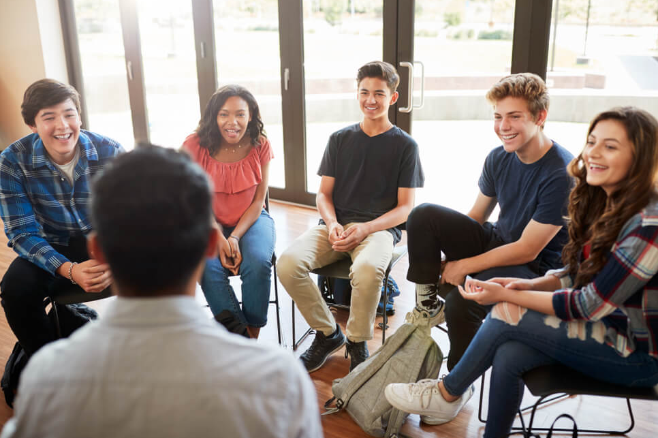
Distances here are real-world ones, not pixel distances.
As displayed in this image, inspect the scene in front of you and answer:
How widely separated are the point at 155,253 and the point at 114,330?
0.12m

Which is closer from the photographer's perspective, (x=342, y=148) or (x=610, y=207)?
(x=610, y=207)

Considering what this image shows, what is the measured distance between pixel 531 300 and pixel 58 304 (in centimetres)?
189

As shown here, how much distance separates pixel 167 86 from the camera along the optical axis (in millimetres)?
5577

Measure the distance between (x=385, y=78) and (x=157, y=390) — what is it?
6.81 feet

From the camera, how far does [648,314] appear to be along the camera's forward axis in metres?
1.52

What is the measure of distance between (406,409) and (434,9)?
267 centimetres

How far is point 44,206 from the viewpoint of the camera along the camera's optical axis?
2.33 m

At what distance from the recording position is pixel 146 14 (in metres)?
5.50

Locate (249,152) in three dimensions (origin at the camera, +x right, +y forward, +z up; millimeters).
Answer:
(-379, 2710, 316)

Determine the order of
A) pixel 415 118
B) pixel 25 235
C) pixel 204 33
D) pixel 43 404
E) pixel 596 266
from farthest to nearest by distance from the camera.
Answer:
pixel 204 33, pixel 415 118, pixel 25 235, pixel 596 266, pixel 43 404

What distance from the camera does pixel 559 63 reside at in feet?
10.8

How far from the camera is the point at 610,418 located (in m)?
2.10

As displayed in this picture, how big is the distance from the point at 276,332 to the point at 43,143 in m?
1.35

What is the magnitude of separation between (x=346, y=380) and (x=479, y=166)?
7.64 ft

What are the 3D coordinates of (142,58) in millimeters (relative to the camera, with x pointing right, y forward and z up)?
(-1868, 5662, 1599)

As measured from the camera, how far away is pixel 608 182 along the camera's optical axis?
5.43 ft

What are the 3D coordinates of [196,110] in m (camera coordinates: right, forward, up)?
(-1.26, 5.39, 1.04)

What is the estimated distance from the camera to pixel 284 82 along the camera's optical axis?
4.53m

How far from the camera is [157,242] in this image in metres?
0.83

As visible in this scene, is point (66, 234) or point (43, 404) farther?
point (66, 234)

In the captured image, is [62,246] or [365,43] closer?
[62,246]

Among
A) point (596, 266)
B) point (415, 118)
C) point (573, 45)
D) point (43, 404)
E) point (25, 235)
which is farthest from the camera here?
point (415, 118)
